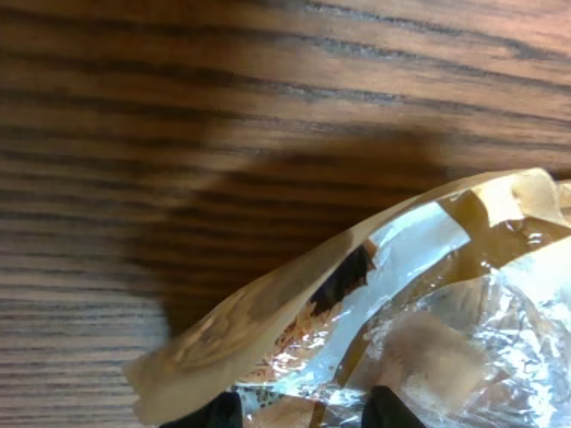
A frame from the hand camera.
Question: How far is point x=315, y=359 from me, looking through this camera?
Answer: Approx. 87 mm

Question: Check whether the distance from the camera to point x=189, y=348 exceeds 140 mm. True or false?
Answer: False

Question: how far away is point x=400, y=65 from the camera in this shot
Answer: Approx. 78 mm

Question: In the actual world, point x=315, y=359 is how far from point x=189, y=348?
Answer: Approx. 25 mm

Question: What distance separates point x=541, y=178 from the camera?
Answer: Approx. 87 mm

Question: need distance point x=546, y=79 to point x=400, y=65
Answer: Approx. 26 mm

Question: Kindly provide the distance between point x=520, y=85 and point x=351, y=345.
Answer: Approx. 53 mm

